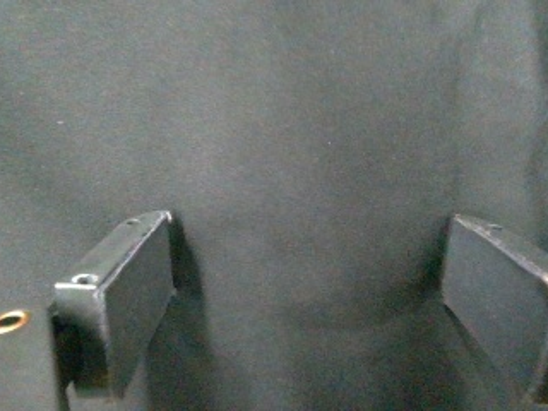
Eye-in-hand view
depth reading for the spot at pixel 401,303:
11 centimetres
closest to lens, the spot at pixel 538,89 or the spot at pixel 408,64:
the spot at pixel 538,89
depth at the spot at pixel 509,197:
10 centimetres
the spot at pixel 156,382 distance to camera:
10 centimetres
depth at the spot at pixel 187,268:
10 centimetres
point-to-point distance the spot at pixel 156,372–the spot at pixel 187,268:
3 centimetres
